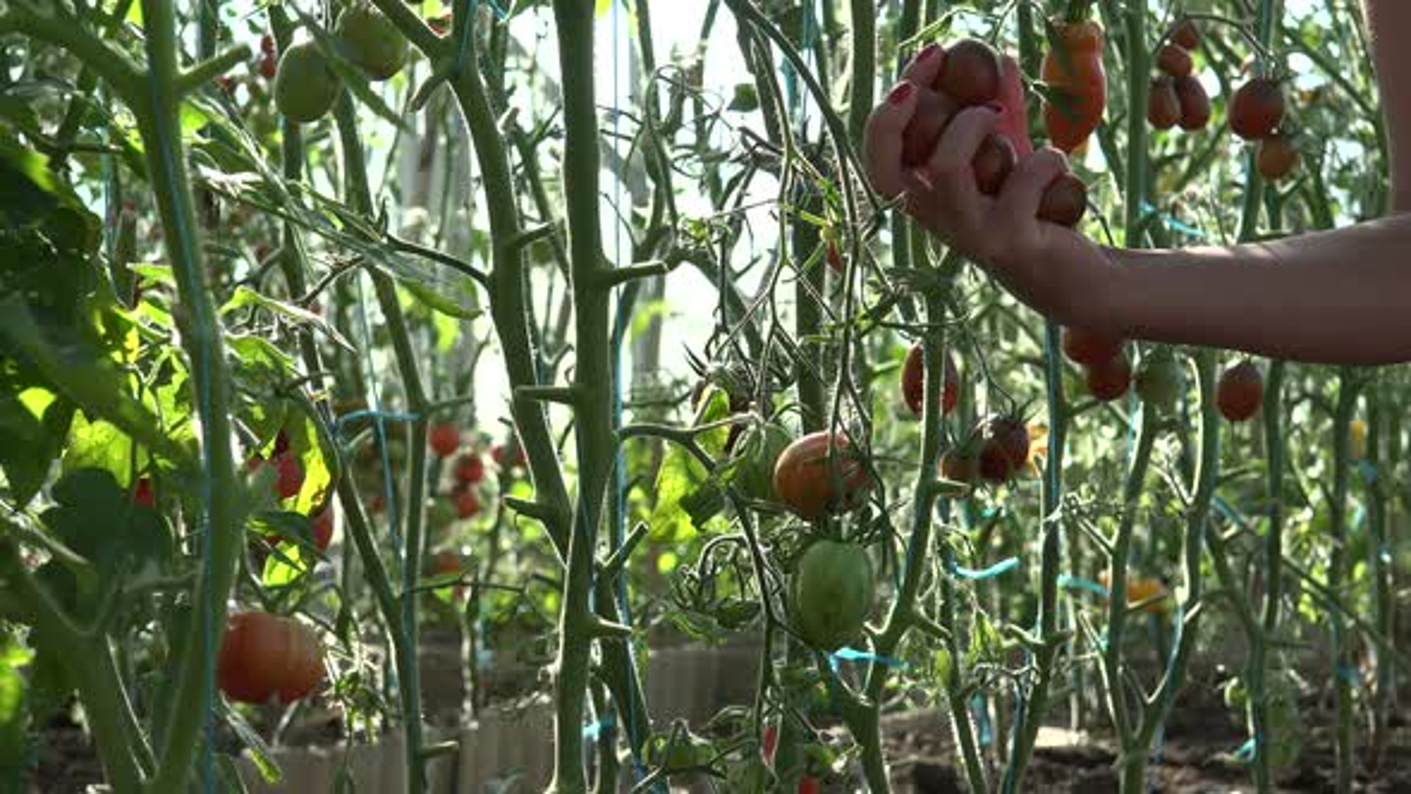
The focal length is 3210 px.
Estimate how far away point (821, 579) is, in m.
1.697
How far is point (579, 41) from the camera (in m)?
1.706
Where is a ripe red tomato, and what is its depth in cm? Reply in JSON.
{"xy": [1074, 84], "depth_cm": 189.1}
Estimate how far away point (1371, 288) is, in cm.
159.4
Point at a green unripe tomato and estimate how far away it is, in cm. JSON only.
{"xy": [833, 594], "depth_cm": 169.3}
